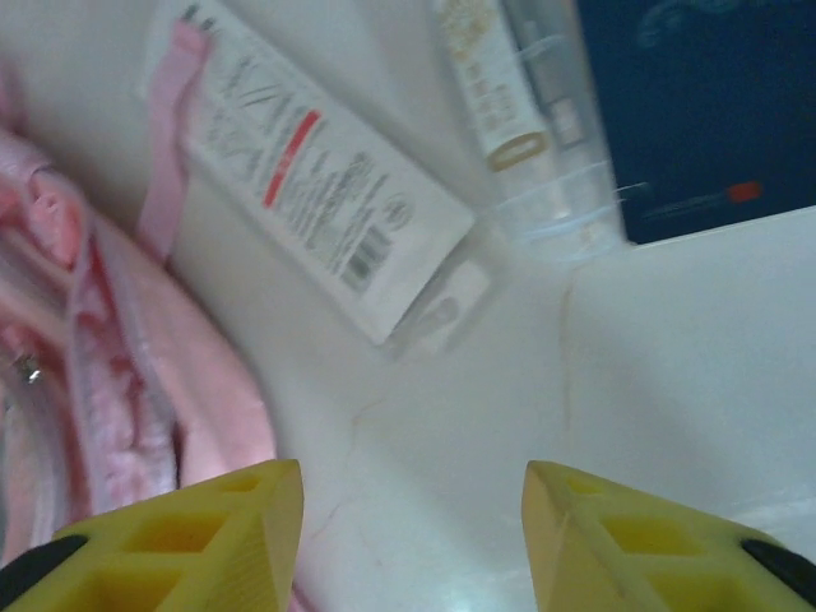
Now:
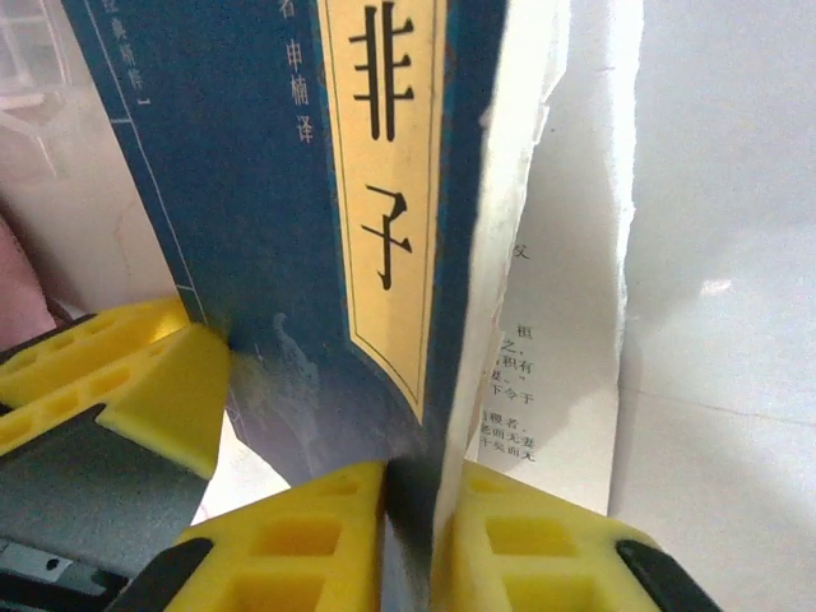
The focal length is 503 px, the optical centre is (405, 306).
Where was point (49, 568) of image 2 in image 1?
out of view
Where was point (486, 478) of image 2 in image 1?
on the gripper
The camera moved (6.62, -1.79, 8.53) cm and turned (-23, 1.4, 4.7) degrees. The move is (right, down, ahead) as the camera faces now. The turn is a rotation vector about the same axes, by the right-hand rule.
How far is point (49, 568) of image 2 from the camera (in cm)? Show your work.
Same point in image 1: out of view, so can't triangulate
Estimated depth ≈ 12.3 cm
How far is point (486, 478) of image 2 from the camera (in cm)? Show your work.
Same point in image 1: it moves with the camera, so can't triangulate
Estimated depth ≈ 8.2 cm
